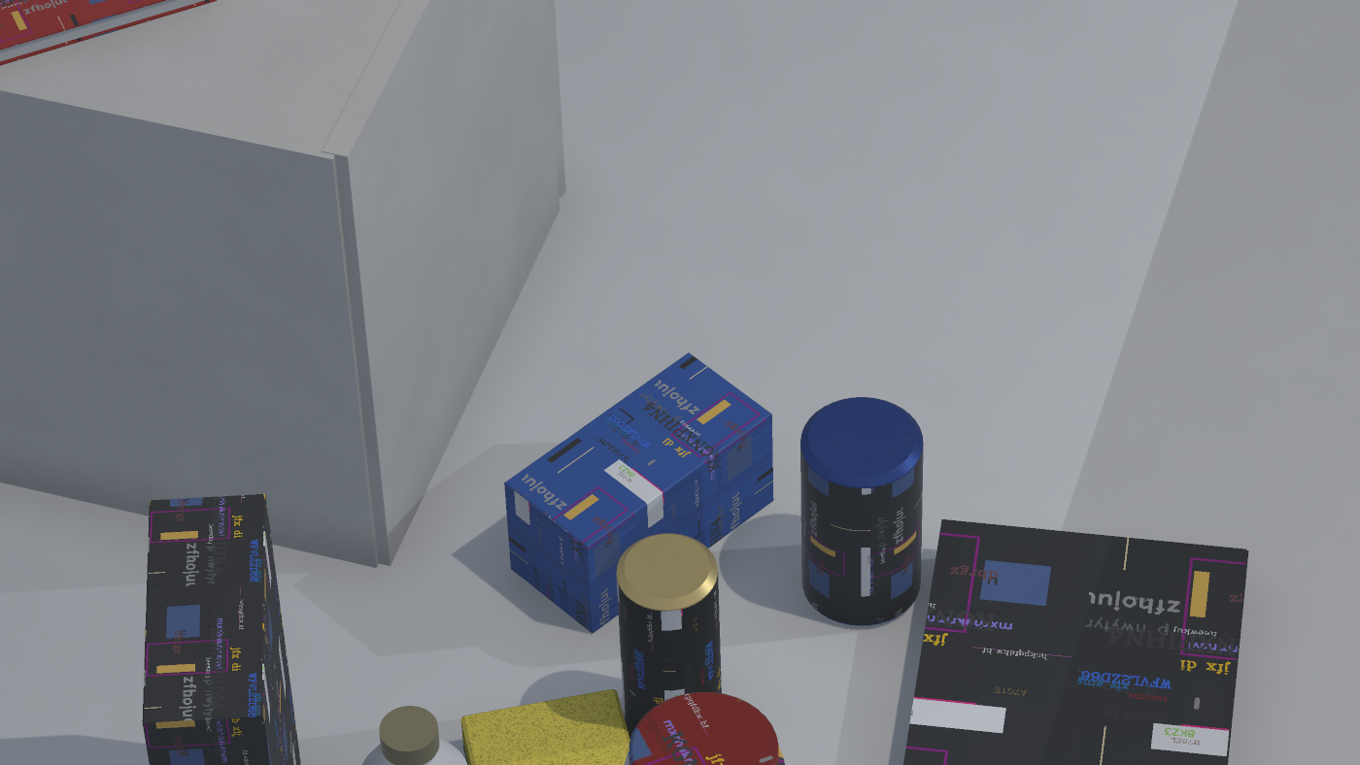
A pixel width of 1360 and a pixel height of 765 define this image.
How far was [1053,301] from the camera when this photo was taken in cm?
281.9

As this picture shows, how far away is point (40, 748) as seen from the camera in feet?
8.548

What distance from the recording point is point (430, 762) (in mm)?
2445

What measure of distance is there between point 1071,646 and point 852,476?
155mm

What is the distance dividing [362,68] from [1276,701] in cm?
60.3

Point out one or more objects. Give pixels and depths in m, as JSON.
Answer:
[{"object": "can", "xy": [667, 622], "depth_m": 2.499}]

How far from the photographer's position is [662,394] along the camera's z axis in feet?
8.774

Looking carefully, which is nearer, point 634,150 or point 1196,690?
point 1196,690

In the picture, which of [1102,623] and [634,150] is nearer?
[1102,623]

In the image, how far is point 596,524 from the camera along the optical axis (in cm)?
260.9

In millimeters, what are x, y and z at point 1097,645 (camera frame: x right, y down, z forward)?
(226, 142, 2598)

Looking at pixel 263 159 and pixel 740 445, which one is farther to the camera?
pixel 740 445

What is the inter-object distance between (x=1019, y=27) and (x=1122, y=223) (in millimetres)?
182

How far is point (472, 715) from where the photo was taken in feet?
8.461

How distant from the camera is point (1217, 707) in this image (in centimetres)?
256.6

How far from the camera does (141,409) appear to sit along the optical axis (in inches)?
104.45

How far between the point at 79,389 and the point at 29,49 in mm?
228

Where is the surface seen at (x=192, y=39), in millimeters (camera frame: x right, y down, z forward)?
(-256, -180, 2523)
